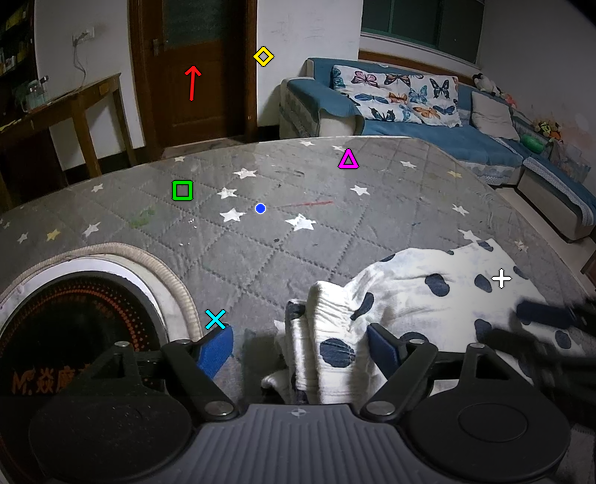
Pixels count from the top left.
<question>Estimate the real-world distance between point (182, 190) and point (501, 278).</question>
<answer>36 centimeters.</answer>
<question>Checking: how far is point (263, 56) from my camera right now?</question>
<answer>151 centimeters.</answer>
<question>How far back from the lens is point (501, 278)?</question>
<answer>20 centimeters.</answer>
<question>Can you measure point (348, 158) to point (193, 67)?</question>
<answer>196 centimeters.</answer>
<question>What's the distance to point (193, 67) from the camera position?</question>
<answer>158 centimeters.</answer>
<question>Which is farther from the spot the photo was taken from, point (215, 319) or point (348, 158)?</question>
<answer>Point (348, 158).</answer>
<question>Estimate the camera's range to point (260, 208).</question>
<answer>29 centimeters.</answer>
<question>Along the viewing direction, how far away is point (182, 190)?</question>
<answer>31 centimeters.</answer>
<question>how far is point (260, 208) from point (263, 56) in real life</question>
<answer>184 centimeters.</answer>
